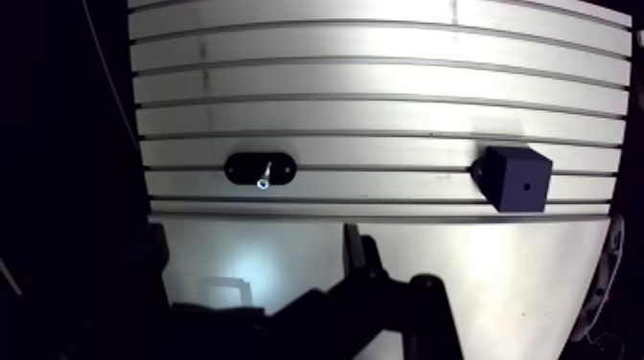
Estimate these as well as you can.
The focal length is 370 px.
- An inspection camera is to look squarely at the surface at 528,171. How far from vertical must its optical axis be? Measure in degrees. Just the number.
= 1
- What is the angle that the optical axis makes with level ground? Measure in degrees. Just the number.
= 72
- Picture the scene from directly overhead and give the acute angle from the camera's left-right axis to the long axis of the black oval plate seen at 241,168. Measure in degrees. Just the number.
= 0
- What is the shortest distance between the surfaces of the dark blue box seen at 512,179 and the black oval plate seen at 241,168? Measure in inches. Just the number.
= 9.8
